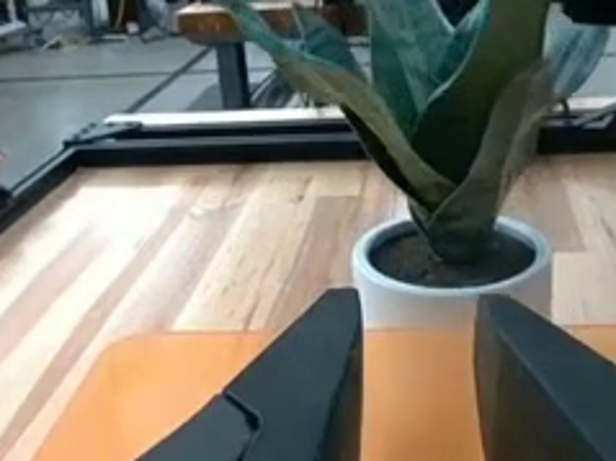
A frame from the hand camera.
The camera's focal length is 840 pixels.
The spot at (x=372, y=176) or the spot at (x=88, y=83): which one is nearer the camera?
Answer: The spot at (x=372, y=176)
Estimate the camera's range to the spot at (x=217, y=119).
Answer: 89.8cm
How far is the spot at (x=94, y=310) to the spot at (x=217, y=119)?
Answer: 37.1cm
I'm trying to tell which is farther from the camera, the spot at (x=94, y=310) or the spot at (x=591, y=403).
Answer: The spot at (x=94, y=310)
How far is the spot at (x=413, y=88) from me, looking through this camera?
Answer: 32.6cm
At what distance from the camera does the spot at (x=310, y=418) appear?
Answer: 7.4cm
